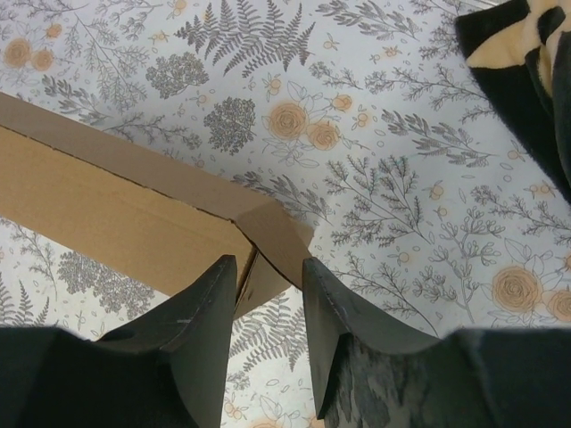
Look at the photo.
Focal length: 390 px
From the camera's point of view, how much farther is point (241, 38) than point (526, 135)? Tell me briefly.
Point (241, 38) is farther by 6.8 centimeters.
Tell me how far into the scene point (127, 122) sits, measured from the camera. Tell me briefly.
I'd say 42.7 centimeters.
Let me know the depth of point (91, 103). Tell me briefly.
Around 43.9 centimeters.
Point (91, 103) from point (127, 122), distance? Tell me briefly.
I get 5.5 centimeters.
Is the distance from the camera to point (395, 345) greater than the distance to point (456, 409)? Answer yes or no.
yes
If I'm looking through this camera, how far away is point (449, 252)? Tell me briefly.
The camera is 35.5 centimeters from point (449, 252).
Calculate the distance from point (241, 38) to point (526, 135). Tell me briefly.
About 29.9 centimeters apart.
